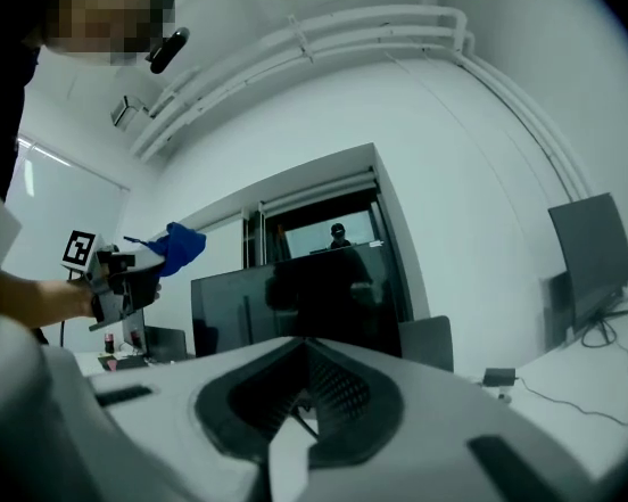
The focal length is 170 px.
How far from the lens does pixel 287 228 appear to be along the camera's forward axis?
1.10 meters

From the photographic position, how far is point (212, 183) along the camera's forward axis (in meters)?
1.04

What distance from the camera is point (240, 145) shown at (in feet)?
3.52

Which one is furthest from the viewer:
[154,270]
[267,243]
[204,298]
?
[267,243]

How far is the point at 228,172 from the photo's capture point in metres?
1.01

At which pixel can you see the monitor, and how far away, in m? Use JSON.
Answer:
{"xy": [292, 301], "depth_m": 0.393}

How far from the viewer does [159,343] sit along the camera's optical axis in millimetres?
766

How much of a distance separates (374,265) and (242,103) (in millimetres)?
2007

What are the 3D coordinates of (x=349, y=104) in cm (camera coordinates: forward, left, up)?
(86.7, -22.5, 90.3)

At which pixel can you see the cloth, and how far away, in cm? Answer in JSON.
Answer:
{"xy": [175, 247], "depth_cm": 23.4}

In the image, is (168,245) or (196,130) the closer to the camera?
(168,245)

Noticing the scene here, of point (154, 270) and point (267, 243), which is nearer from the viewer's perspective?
point (154, 270)

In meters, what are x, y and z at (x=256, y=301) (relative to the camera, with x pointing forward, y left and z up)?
(0.422, 0.149, -0.130)

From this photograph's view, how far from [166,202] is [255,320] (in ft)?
5.23

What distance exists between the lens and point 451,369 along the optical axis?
35.9 cm

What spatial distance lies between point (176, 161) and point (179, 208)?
0.88 metres

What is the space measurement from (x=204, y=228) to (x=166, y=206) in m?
0.53

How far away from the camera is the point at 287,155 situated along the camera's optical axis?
877 millimetres

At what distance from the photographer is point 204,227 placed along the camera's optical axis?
3.835ft
